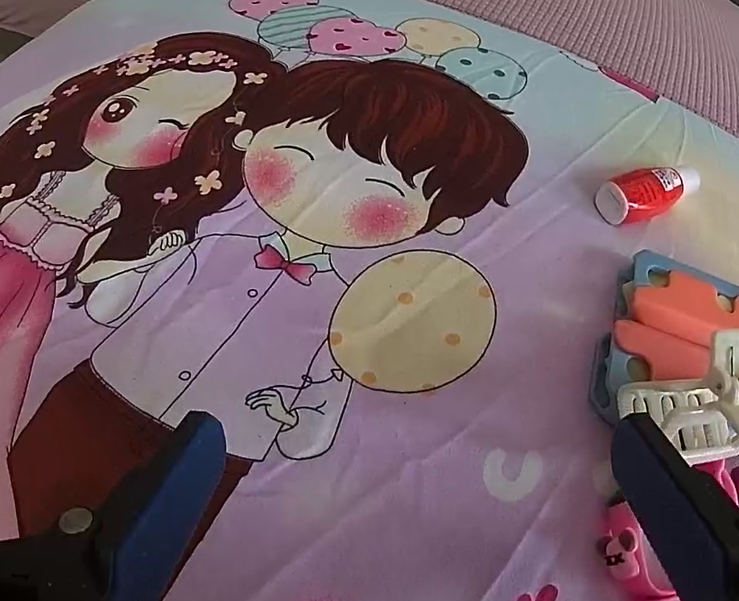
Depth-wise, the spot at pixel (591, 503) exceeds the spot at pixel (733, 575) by 3.9 inches.
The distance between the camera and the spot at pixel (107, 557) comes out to 2.6 inches.
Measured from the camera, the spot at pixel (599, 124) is 10.3 inches away.
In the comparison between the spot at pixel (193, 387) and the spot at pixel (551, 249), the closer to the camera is the spot at pixel (193, 387).
